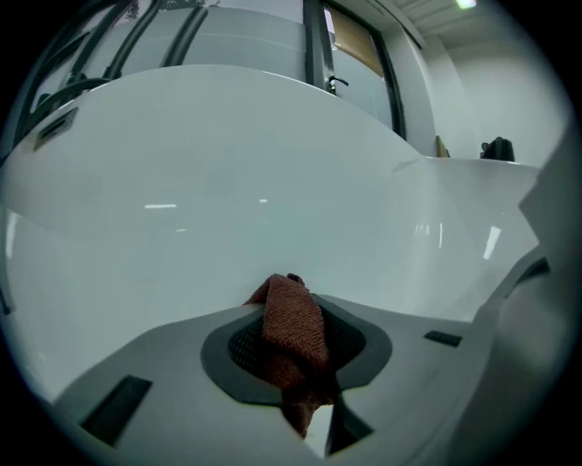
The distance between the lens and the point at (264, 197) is 3.9 in.
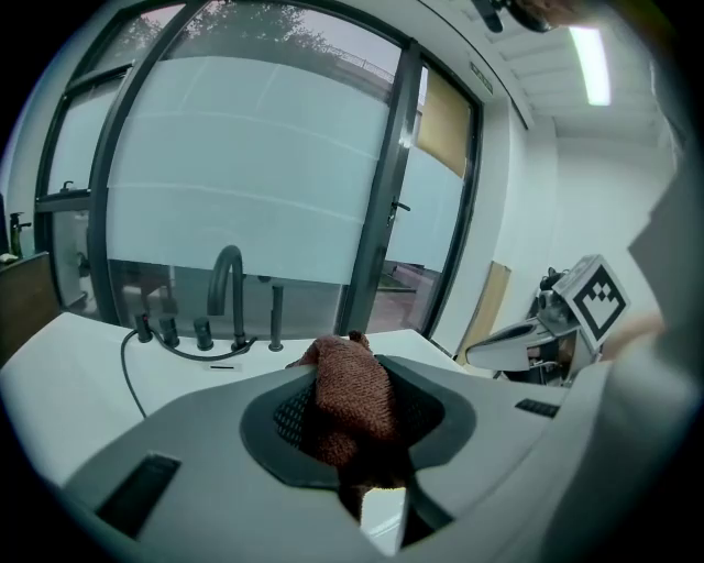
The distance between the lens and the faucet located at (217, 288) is 7.7 in.
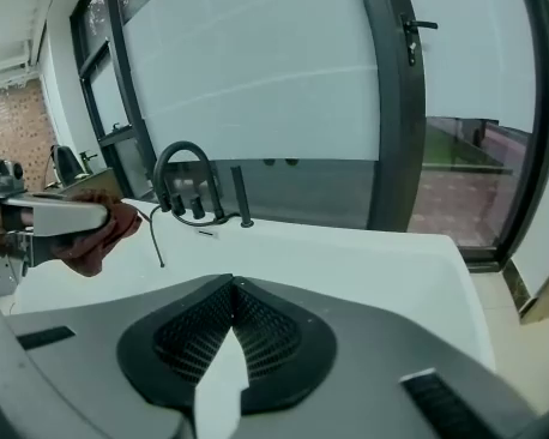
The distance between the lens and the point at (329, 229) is 19.6 in.
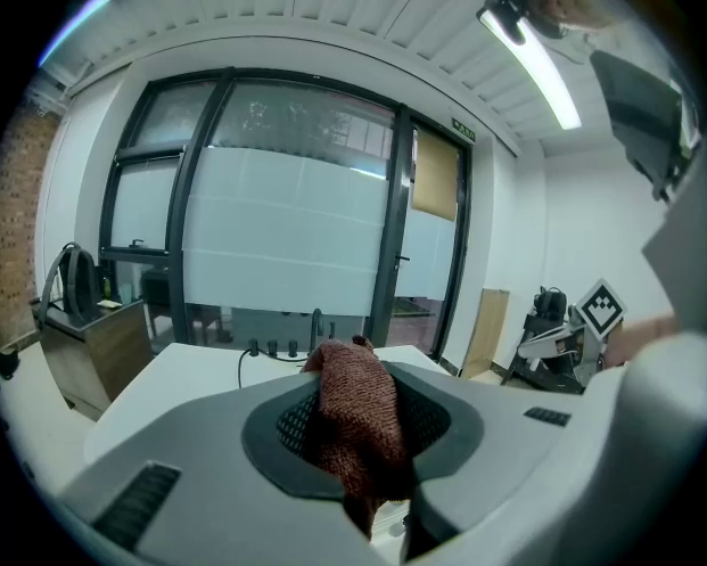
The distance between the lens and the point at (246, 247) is 43.0 in.
